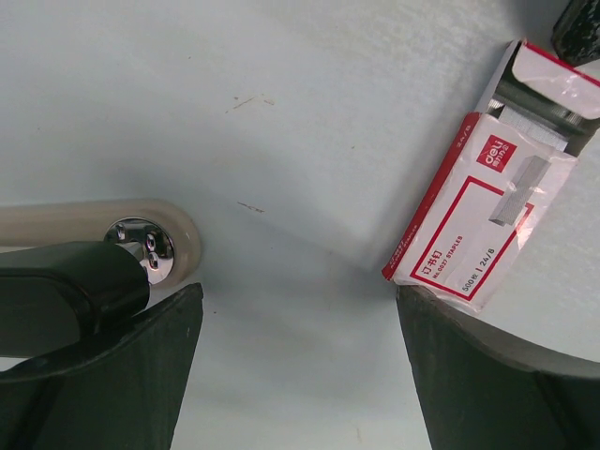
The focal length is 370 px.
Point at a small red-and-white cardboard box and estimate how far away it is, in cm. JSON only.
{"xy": [511, 157], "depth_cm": 12.5}
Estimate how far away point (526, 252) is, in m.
0.15
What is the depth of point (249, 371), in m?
0.17
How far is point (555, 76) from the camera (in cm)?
11.8
